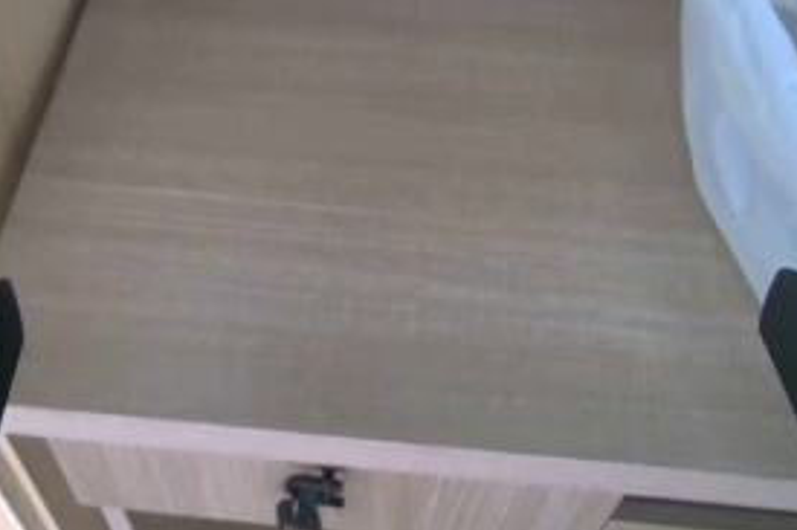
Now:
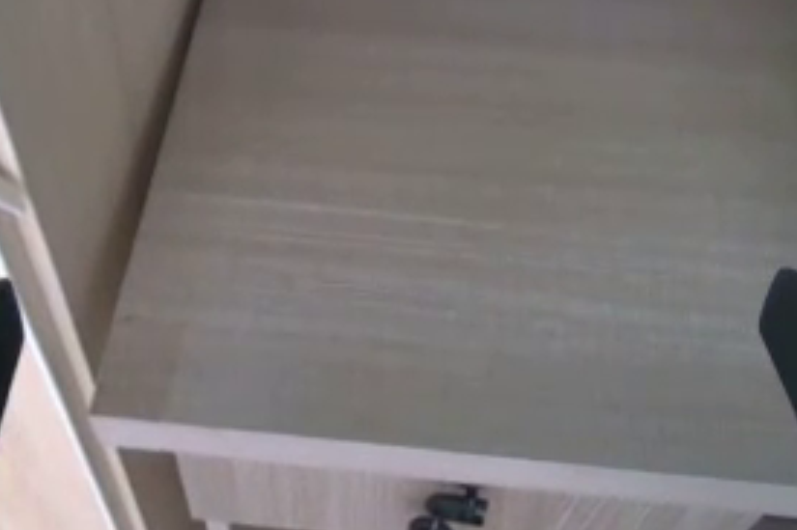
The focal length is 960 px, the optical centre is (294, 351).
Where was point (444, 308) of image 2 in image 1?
[303, 292]
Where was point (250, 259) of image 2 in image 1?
[115, 245]
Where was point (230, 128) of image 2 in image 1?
[106, 117]
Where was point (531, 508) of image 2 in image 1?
[399, 490]
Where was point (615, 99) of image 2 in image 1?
[493, 86]
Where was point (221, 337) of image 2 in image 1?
[80, 321]
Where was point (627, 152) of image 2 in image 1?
[499, 137]
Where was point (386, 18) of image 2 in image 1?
[272, 8]
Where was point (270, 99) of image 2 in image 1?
[149, 88]
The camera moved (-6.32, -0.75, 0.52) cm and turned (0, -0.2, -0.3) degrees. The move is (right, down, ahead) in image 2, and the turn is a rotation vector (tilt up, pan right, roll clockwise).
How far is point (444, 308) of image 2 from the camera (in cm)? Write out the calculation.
Same point in image 1: (303, 292)
Lens distortion: small
Without the rotation = (303, 292) rotated by (0, 0.2, 0.3) degrees = (307, 292)
Disparity in x = 307 - 444 = -137 px
Pixels from centre = 307 - 294 = 13 px
Depth = (focal length × move right - pixels from centre × move ahead) / disparity = (960 × (-6.32) - 13 × 0.52) / (-137) = (-6067.2 - 6.76) / (-137) = -6073.96 / (-137) = 44.3 cm
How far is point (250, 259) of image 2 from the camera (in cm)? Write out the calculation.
Same point in image 1: (115, 245)
Lens distortion: small
Without the rotation = (115, 245) rotated by (0, 0.2, 0.3) degrees = (119, 244)
Disparity in x = 119 - 250 = -131 px
Pixels from centre = 119 - 294 = -175 px
Depth = (focal length × move right - pixels from centre × move ahead) / disparity = (960 × (-6.32) - (-175) × 0.52) / (-131) = (-6067.2 - (-91)) / (-131) = -5976.2 / (-131) = 45.6 cm
